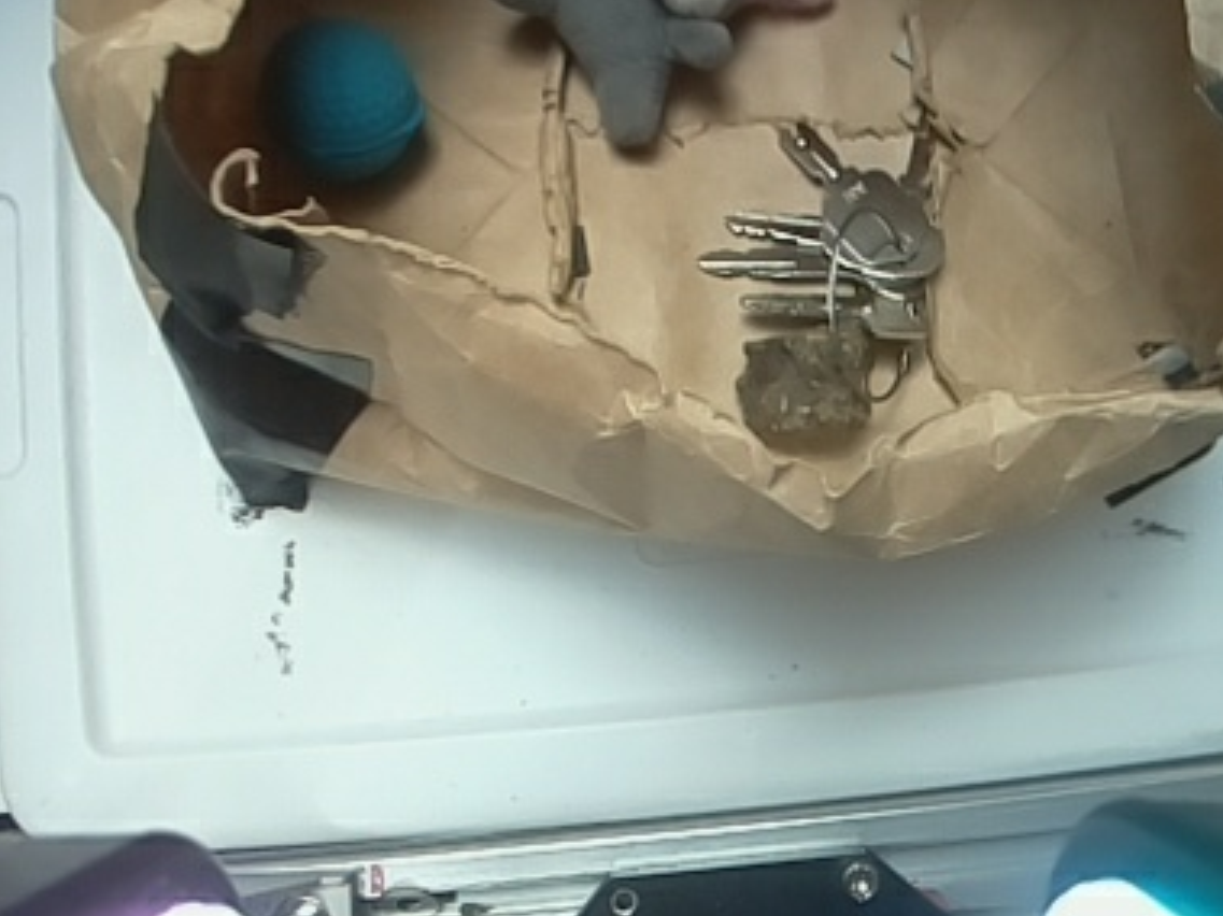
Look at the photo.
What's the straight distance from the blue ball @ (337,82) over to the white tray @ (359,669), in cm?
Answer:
15.3 centimeters
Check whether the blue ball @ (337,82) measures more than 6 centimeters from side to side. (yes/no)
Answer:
No
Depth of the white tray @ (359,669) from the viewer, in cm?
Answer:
28.9 centimeters
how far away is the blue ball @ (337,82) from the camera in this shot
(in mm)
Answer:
267 millimeters
